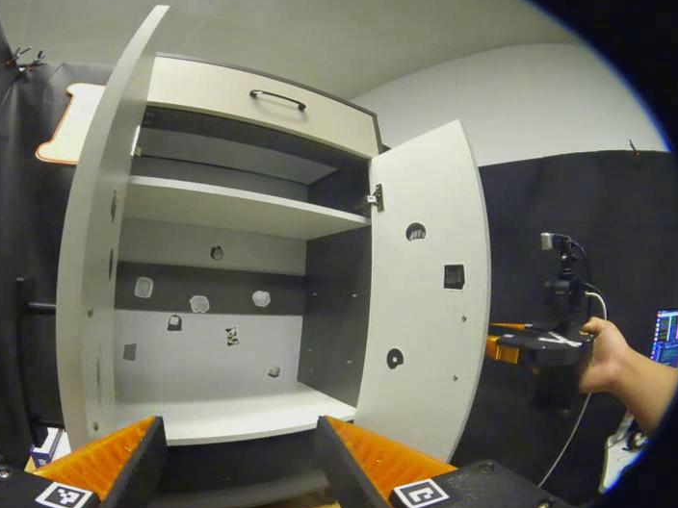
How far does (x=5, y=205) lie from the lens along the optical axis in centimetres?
39.5

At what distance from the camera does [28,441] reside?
0.336m

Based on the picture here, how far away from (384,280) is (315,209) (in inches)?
7.77

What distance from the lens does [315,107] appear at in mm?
581

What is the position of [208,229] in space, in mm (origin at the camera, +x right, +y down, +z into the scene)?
(-300, -70, 670)

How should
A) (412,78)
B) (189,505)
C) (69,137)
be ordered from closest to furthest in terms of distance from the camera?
(189,505) → (69,137) → (412,78)

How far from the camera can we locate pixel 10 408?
1.065ft

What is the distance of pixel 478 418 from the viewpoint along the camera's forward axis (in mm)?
1046

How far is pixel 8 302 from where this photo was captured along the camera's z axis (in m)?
0.387

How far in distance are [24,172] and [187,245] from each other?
1.645 ft

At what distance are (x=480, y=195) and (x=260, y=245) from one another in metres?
0.527

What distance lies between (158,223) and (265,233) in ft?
0.869

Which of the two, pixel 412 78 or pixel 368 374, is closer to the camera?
pixel 368 374

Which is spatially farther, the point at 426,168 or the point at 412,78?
the point at 412,78

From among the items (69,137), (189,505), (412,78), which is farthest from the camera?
(412,78)

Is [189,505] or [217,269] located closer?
[189,505]

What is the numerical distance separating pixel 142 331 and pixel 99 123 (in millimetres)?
559

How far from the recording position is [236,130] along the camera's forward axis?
0.518 meters

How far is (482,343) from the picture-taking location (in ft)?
1.319

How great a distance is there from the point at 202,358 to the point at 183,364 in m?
0.048

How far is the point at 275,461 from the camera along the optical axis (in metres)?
0.565

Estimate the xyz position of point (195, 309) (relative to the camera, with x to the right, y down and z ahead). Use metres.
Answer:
(-0.314, 0.139, 0.620)

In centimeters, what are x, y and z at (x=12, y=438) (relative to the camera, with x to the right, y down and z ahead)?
(-78.2, 54.0, 29.3)
